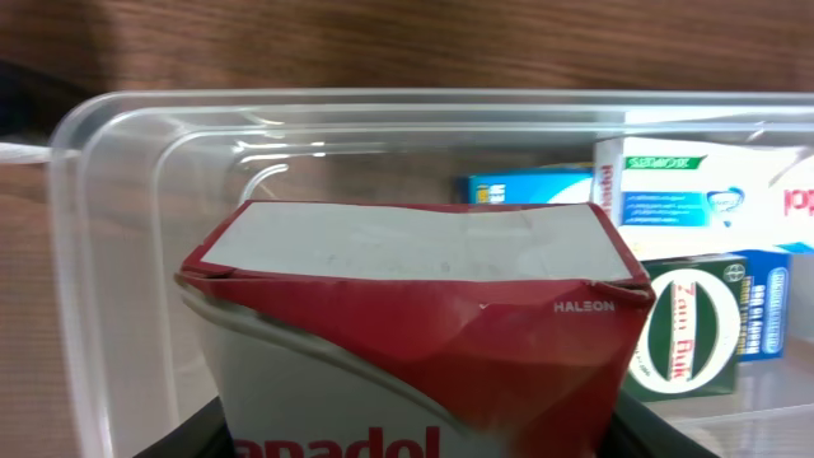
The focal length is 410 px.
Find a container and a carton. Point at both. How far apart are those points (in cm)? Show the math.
Container: pixel (168, 154), depth ≈ 19.0 cm
Carton: pixel (420, 330), depth ≈ 5.8 cm
Gap in the image plane ≈ 12.3 cm
Depth gap = 19.0 - 5.8 = 13.2 cm
Straight-line distance = √(gap in the image plane² + depth gap²) = √(12.3² + 13.2²) = 18.0 cm
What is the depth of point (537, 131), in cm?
21.5
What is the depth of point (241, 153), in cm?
19.5
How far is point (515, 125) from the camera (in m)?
0.21
